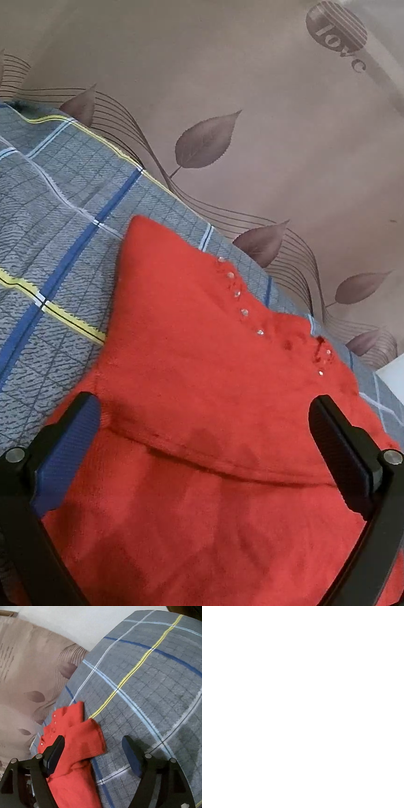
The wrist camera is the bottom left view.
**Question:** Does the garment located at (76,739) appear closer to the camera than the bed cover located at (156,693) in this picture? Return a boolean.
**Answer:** False

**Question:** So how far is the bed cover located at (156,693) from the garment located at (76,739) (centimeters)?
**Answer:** 14.6 centimeters

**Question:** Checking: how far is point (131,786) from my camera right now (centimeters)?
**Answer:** 8.4 centimeters

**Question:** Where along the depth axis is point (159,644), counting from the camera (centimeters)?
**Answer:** 12.0 centimeters

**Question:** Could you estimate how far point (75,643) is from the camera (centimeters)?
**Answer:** 24.1 centimeters

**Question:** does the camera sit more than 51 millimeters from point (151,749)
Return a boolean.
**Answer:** True

